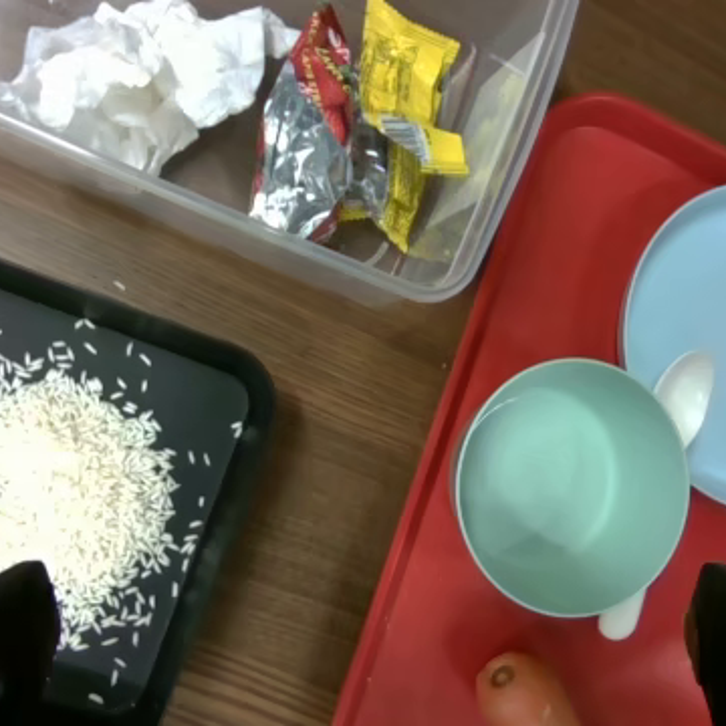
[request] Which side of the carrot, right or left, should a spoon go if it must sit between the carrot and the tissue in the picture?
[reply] Left.
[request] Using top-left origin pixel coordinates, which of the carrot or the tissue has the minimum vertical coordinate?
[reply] The tissue.
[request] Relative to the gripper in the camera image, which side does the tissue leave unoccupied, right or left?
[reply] Right.
